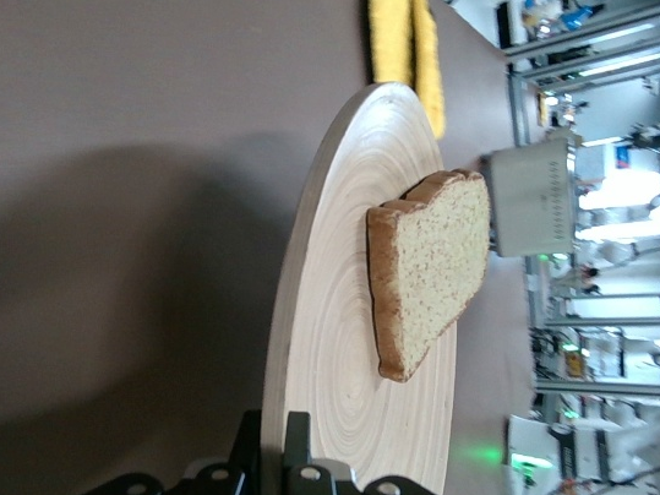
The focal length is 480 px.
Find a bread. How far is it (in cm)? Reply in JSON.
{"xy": [427, 237], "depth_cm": 26.3}
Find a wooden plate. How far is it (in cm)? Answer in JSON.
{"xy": [378, 425], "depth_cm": 27.9}
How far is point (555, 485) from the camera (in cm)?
109.7
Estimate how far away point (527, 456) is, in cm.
110.2
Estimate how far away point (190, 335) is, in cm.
25.1
